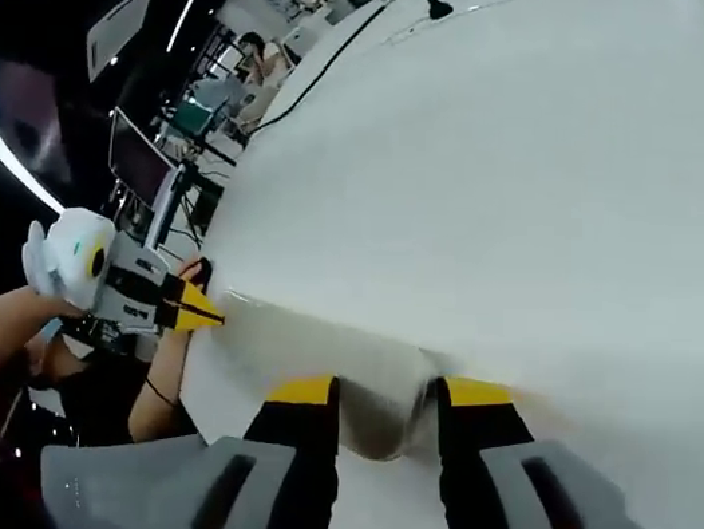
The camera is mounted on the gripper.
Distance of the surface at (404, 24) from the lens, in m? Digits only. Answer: 0.335
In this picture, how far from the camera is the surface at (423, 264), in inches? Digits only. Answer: 6.1
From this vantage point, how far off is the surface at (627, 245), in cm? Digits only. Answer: 7.9
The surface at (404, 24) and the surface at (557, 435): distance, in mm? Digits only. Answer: 531
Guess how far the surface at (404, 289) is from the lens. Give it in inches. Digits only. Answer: 6.2
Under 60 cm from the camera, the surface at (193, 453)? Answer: yes
